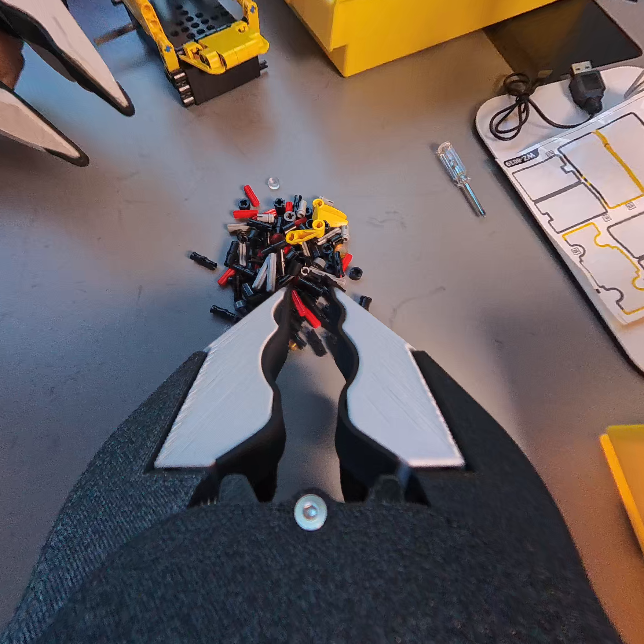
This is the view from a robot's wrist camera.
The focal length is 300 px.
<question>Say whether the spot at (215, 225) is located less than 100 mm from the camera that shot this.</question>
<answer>No</answer>
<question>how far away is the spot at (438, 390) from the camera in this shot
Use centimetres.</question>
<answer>8.1 cm</answer>
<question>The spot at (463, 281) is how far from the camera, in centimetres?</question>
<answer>18.3 cm</answer>
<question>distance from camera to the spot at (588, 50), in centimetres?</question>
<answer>25.1 cm</answer>
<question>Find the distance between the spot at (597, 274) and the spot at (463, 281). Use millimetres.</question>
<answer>77 mm</answer>
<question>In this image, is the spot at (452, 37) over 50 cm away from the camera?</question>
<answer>No</answer>
